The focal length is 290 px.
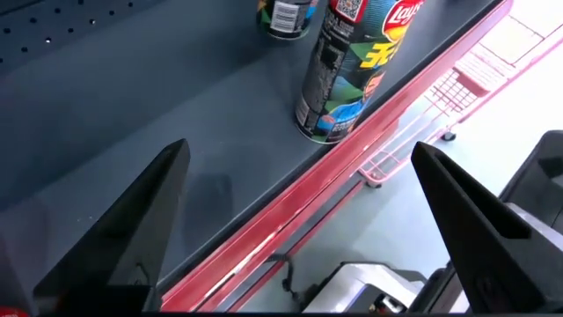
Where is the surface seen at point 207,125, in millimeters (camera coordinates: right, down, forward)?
(-79, -41, 306)

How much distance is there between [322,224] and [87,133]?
984mm

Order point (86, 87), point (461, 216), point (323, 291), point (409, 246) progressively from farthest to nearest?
1. point (409, 246)
2. point (323, 291)
3. point (86, 87)
4. point (461, 216)

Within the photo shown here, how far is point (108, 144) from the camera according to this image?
0.935ft

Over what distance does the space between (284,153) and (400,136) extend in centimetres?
130.5

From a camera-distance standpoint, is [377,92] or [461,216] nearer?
[461,216]

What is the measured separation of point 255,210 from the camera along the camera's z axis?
0.27m

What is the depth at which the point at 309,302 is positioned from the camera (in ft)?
3.51

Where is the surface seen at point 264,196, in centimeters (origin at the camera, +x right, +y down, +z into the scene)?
(-1.7, 3.1, 27.9)

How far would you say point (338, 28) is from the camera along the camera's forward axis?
0.20 meters

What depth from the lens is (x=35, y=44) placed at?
1.011ft

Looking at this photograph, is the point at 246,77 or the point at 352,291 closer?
the point at 246,77

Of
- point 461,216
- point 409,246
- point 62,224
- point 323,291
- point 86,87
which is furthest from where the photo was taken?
point 409,246

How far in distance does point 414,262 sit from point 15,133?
1322 mm

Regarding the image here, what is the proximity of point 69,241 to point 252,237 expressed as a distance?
155mm

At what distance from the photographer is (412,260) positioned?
1.22 meters

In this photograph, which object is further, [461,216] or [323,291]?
[323,291]

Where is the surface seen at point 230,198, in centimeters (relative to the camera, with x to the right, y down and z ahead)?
(-4.8, 3.2, 27.3)

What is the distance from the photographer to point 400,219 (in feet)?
4.21

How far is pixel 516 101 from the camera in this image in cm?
165.4

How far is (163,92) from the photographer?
1.044 feet

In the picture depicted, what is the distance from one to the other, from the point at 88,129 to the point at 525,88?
2196 mm

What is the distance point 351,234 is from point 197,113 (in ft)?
3.43
